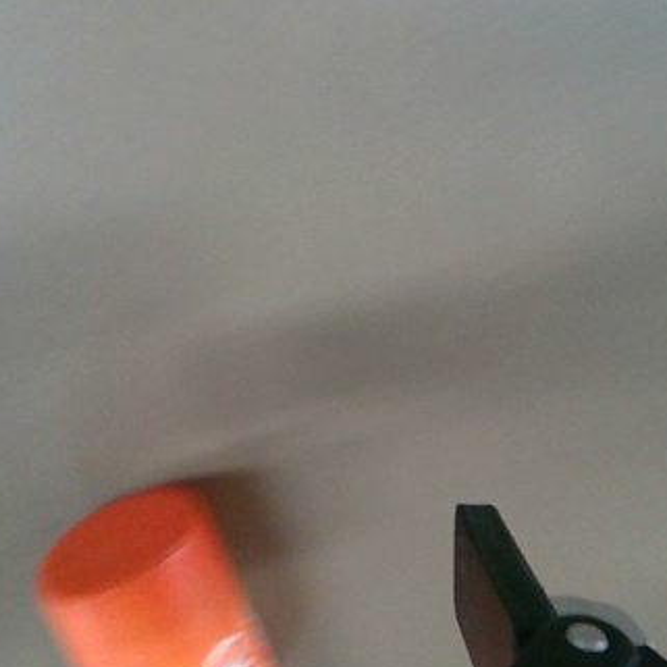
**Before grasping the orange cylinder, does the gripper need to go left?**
Yes.

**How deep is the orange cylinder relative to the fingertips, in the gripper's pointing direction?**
Around 3.3 centimetres.

